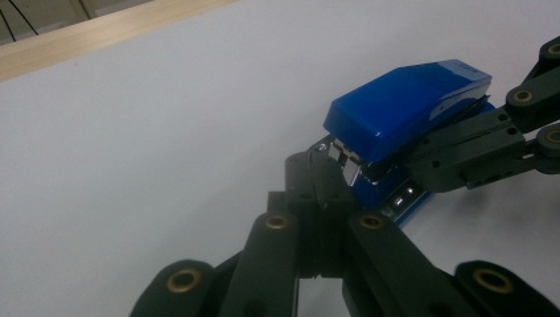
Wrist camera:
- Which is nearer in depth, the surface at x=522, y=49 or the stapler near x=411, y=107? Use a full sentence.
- Of the stapler near x=411, y=107 and the surface at x=522, y=49, the one nearer the lens is the stapler near x=411, y=107.
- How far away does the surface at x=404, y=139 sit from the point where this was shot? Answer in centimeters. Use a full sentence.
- By my estimate, the surface at x=404, y=139 is 9.6 centimetres from the camera.
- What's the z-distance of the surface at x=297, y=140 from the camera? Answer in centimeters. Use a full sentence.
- From the viewpoint of this photo, the surface at x=297, y=140 is 17.0 centimetres away.
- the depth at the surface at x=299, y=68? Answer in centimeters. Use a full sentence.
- The estimated depth of the surface at x=299, y=68 from the camera is 21.3 centimetres.
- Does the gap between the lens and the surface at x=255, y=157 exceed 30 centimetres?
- No.
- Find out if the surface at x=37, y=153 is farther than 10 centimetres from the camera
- Yes.
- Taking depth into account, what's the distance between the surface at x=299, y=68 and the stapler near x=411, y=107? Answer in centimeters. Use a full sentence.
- A straight line from the surface at x=299, y=68 to the stapler near x=411, y=107 would be 13.3 centimetres long.
